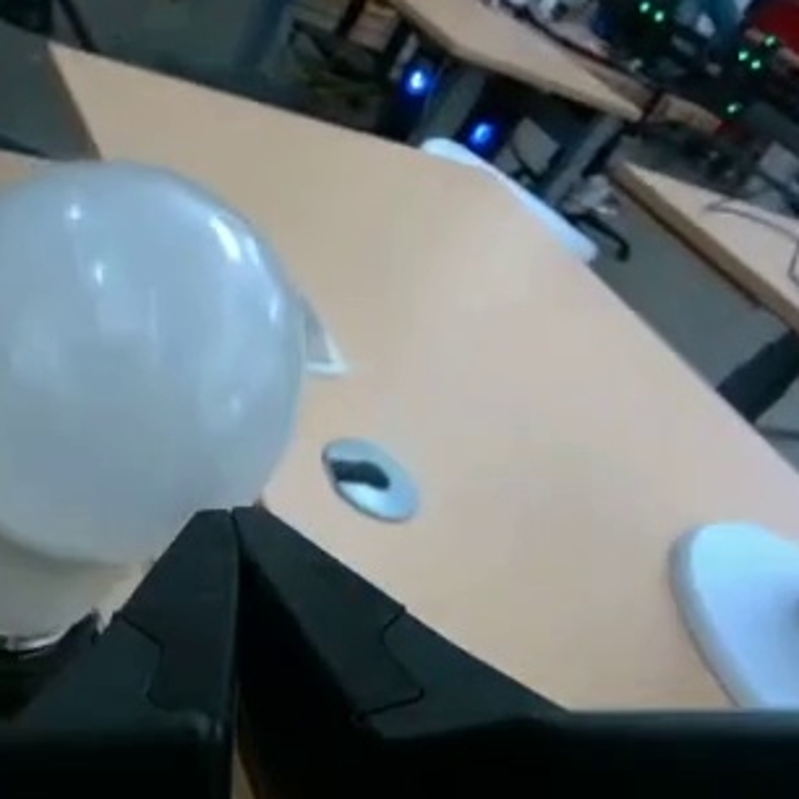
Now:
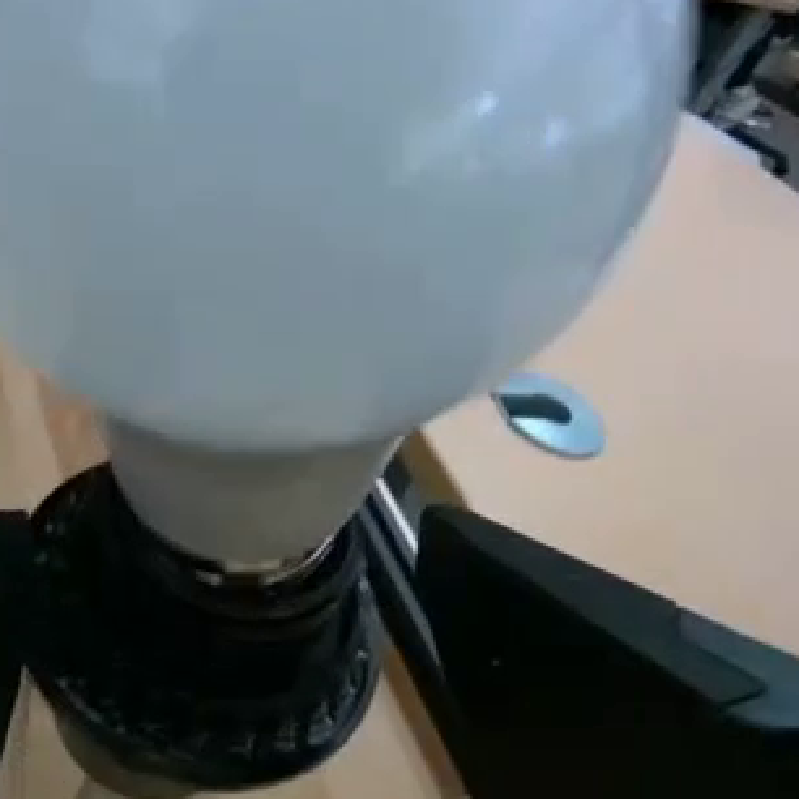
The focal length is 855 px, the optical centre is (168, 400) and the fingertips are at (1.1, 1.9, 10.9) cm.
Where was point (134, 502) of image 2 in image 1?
out of view
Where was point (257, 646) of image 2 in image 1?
[4, 688]
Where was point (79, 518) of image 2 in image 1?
out of view
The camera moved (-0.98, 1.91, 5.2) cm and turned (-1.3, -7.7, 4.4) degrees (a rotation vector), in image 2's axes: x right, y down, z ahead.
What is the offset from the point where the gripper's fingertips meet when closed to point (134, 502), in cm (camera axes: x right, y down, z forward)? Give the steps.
Same point in image 1: out of view, so can't triangulate
Depth by eye: about 9.6 cm
Right of the camera = (x - centre x) * depth / focal length = (134 - 168) * 9.6 / 855 = -0.4 cm
Down from the camera = (y - centre y) * depth / focal length = (502 - 400) * 9.6 / 855 = 1.1 cm
Offset = (right, down, depth) - fingertips = (-0.4, 1.1, 9.6) - (1.1, 1.9, 10.9) = (-1.5, -0.8, -1.3) cm
Is that point where the fingertips would close? maybe
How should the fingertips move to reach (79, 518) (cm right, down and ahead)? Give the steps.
Same point in image 1: out of view, so can't triangulate
Depth by eye: about 10.9 cm
Right of the camera = (x - centre x) * depth / focal length = (79 - 168) * 10.9 / 855 = -1.1 cm
Down from the camera = (y - centre y) * depth / focal length = (518 - 400) * 10.9 / 855 = 1.5 cm
Offset = (right, down, depth) - fingertips = (-1.1, 1.5, 10.9) - (1.1, 1.9, 10.9) = (-2.2, -0.4, 0.0) cm
Is that point where the fingertips would close? maybe
